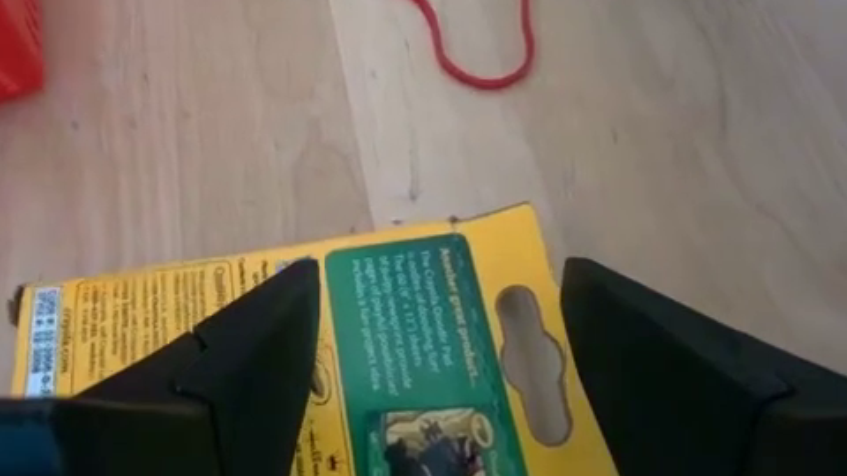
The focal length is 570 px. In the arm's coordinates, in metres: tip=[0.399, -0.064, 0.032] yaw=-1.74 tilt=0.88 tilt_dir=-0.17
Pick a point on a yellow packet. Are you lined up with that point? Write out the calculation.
Yellow packet: at (344, 349)
Spot straight below the gripper: (430, 313)
Offset right in the picture ≈ -0.019 m
Offset up in the picture ≈ -0.008 m
Picture right, in the arm's axes = (cos(yaw), sin(yaw)) = (cos(-1.74), sin(-1.74)) = (-0.168, -0.986)
Picture up, in the arm's axes = (-sin(yaw), cos(yaw)) = (0.986, -0.168)
Move = offset right · picture right + offset up · picture up = -0.019 · (-0.168, -0.986) + (-0.008) · (0.986, -0.168) = (-0.005, 0.020) m
Goal = tip + move = (0.399, -0.064) + (-0.005, 0.020) = (0.394, -0.044) m
Length of the move = √((-0.005)² + 0.020²) = 0.021 m
Lined up (within 0.02 m)? 0.021 ≥ 0.02, so no
